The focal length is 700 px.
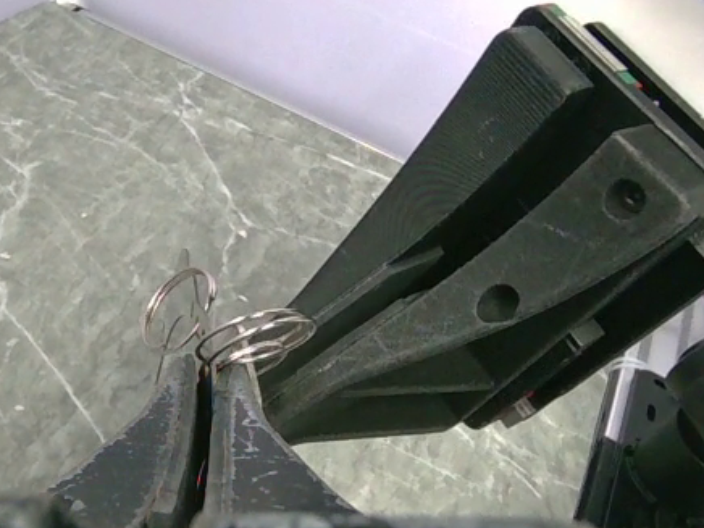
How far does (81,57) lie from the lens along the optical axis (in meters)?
0.720

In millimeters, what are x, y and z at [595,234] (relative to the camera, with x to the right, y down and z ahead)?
(47, -6, 147)

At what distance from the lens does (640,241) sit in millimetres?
143

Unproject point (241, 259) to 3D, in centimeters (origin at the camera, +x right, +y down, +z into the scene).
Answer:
(-9.3, -0.4, 57.4)

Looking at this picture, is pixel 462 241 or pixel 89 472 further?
pixel 462 241

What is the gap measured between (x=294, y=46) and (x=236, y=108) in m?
0.103

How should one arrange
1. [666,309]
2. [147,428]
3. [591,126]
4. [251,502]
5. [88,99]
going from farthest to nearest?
[88,99] → [666,309] → [591,126] → [147,428] → [251,502]

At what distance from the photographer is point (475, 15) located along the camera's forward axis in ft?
2.232

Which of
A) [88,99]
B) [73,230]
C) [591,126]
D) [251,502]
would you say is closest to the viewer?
[251,502]

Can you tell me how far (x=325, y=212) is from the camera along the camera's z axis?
64.5cm

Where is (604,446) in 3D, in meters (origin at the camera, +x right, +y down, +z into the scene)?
(0.182, 0.134, 0.537)

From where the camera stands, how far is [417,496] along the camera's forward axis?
0.465 metres

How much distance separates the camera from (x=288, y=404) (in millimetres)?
166

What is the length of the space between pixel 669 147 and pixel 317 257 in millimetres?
466

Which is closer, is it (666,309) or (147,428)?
(147,428)

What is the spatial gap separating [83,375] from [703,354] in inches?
15.22

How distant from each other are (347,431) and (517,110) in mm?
94

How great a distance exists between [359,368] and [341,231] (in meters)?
0.471

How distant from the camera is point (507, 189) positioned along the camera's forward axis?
16.1 centimetres

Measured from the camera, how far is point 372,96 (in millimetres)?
767

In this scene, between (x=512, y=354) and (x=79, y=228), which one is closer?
(x=512, y=354)

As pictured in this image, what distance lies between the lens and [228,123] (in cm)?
70.4

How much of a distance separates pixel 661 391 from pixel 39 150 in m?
0.560
